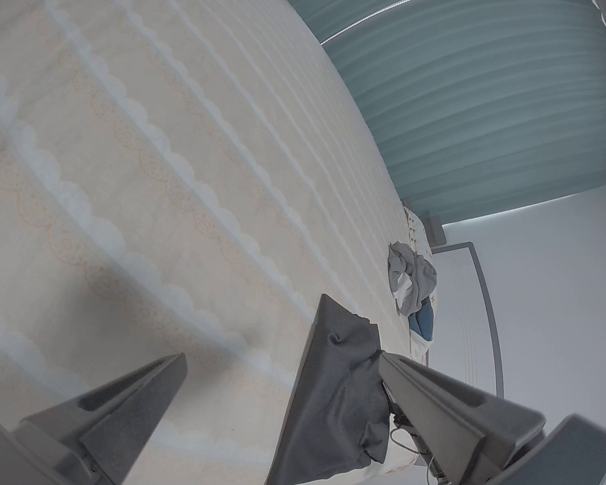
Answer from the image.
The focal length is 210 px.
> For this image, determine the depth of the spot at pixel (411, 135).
About 134.3 centimeters from the camera.
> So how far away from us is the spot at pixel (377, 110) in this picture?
I'd estimate 129.0 centimeters.
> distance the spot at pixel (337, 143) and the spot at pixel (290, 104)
My estimate is 18.0 centimeters.
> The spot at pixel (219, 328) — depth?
The camera is 13.7 centimeters from the spot at pixel (219, 328).
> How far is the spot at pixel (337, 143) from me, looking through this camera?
Somewhere near 46.5 centimeters.
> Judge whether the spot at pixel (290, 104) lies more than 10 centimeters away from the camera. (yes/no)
Yes.
